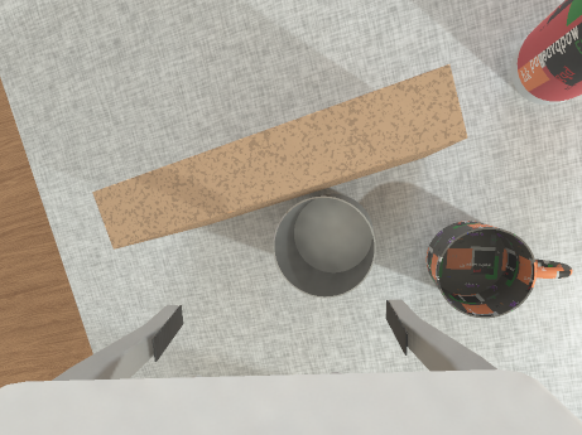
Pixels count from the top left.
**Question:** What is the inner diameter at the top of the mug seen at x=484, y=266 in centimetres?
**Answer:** Approx. 7.6 cm

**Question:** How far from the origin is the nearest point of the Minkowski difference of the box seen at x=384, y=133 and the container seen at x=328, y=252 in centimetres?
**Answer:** Approx. 0.5 cm

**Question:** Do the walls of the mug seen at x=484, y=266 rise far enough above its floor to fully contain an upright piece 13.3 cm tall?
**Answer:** No

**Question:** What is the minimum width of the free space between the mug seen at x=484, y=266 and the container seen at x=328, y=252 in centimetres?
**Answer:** Approx. 5.5 cm

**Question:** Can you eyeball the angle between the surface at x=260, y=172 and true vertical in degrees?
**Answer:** Approx. 90°

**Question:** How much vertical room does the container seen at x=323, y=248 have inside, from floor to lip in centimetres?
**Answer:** Approx. 8.7 cm

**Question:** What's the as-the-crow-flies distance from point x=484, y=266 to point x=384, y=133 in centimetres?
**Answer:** Approx. 22.2 cm

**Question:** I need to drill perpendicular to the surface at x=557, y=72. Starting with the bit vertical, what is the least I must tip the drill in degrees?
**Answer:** Approx. 90°

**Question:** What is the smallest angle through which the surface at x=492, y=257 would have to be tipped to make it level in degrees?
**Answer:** Approx. 0°

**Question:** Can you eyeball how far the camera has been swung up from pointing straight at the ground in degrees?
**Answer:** Approx. 12°

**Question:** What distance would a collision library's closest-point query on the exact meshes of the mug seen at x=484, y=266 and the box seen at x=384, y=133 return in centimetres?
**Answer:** Approx. 7.1 cm

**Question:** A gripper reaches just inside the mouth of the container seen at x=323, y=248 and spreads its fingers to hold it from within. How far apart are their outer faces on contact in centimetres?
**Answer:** Approx. 8.3 cm

